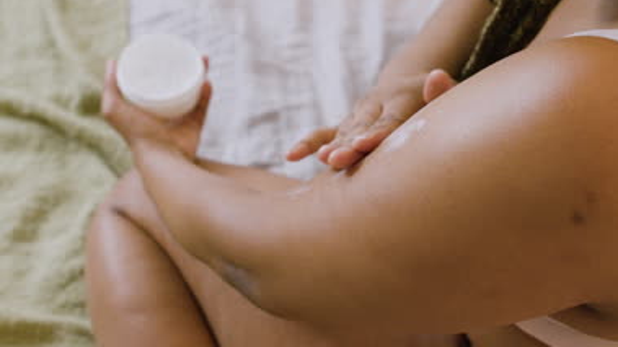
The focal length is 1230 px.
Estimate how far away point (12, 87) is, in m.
1.07
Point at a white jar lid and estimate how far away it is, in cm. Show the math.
Pixel: (160, 74)
Edge pixels: (119, 61), (201, 85)
Apparent size = √((201 − 119)² + (85 − 61)²) = 85 px
Real size ≈ 6.8 cm
Depth = focal length × real size ÷ apparent size = 1230 × 6.8 ÷ 85 = 98.4 cm
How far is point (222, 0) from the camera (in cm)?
113.2
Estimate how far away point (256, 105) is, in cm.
106.2
